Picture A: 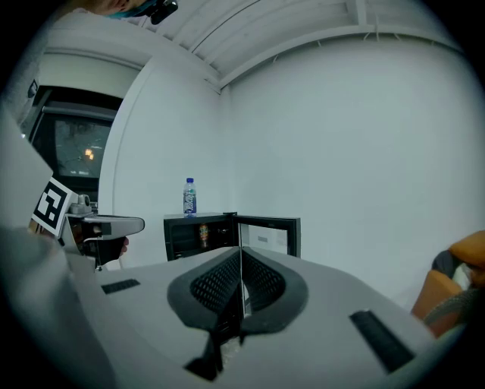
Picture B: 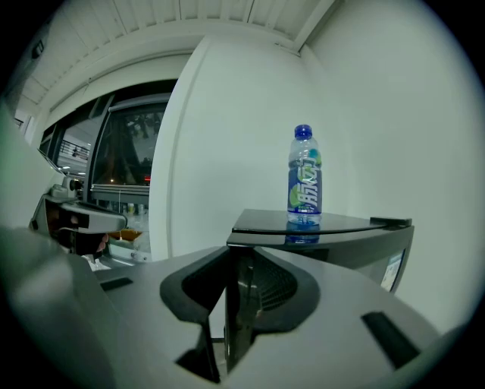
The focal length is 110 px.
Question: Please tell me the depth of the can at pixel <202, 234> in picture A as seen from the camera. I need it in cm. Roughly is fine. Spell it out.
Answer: Sixty-nine centimetres

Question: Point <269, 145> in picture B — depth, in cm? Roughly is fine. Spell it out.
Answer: Fifty-six centimetres

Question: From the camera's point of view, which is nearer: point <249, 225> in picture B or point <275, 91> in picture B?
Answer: Point <249, 225> in picture B

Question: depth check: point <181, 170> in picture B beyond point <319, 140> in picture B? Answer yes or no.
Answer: No

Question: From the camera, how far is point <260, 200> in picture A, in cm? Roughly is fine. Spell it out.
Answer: Ninety-five centimetres

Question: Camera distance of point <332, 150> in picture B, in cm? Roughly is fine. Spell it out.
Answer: Sixty centimetres

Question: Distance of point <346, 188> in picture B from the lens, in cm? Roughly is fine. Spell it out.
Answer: Fifty-two centimetres

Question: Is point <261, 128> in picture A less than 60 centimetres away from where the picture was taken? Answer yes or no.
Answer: No

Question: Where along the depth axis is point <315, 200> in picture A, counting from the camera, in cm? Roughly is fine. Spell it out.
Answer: Seventy centimetres

